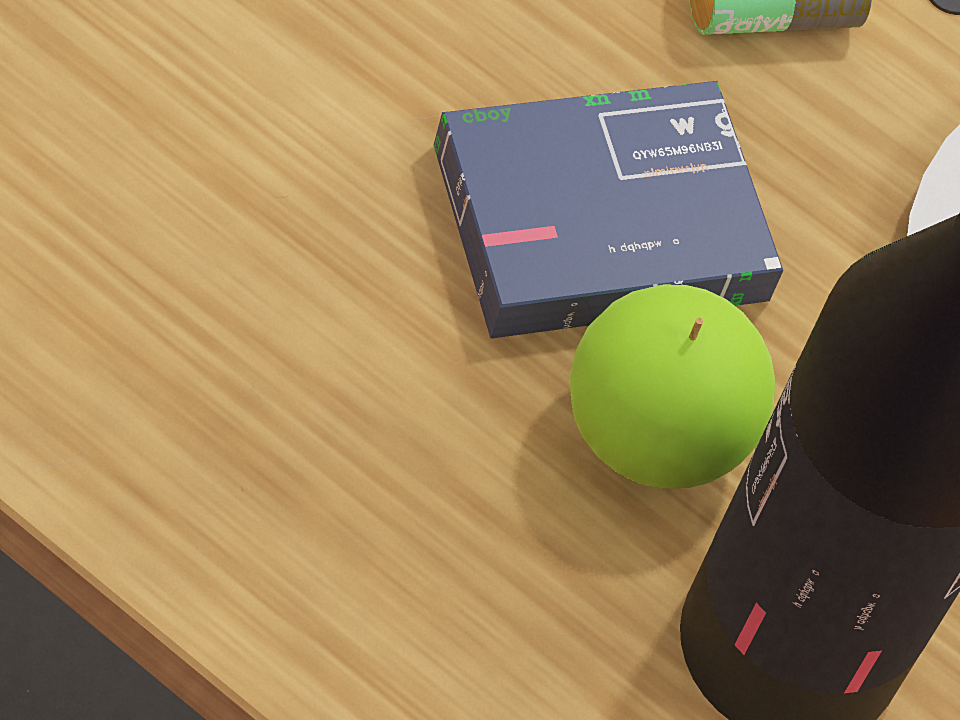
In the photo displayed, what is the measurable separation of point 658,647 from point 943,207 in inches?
8.15

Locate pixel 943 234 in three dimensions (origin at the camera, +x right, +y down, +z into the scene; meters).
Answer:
(0.126, -0.034, 0.893)

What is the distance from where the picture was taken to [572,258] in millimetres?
1129

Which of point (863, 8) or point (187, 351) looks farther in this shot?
point (863, 8)

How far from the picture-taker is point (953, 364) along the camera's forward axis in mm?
895

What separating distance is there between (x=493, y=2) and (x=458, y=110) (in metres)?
0.07

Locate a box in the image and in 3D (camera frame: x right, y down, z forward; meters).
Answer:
(603, 204), at (0.043, -0.054, 1.143)

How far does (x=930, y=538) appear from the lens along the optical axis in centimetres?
95.0

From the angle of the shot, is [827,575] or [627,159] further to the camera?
[627,159]

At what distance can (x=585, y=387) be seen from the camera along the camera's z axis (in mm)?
1080

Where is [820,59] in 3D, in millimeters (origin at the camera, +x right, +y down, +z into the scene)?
(127, -112, 1221)

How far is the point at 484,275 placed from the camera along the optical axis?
1.13 meters

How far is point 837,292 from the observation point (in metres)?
0.93

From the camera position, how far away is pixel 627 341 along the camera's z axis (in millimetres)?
1071

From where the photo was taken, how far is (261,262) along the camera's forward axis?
113.3 cm

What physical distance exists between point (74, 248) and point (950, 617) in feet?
1.06

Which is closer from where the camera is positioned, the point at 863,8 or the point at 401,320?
the point at 401,320

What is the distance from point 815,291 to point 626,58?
0.12 m
